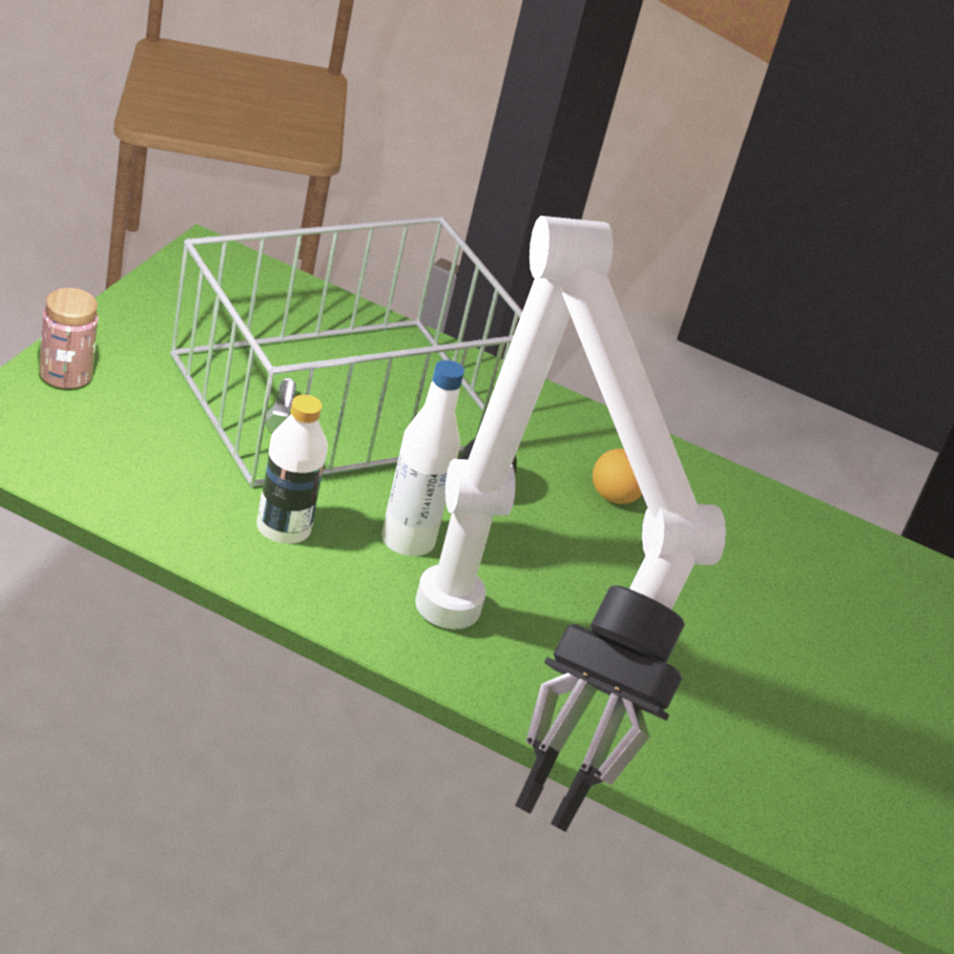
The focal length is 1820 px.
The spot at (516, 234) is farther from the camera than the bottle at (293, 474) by one hundred thirty-two centimetres.
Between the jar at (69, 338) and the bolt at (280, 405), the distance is twenty-five centimetres.
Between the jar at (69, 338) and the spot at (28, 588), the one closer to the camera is the jar at (69, 338).
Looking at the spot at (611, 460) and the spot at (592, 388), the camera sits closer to the spot at (611, 460).
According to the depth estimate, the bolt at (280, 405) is two hundred eight centimetres from the camera.
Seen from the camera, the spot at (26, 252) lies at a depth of three hundred eighty-nine centimetres.
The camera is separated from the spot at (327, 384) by two hundred nineteen centimetres.
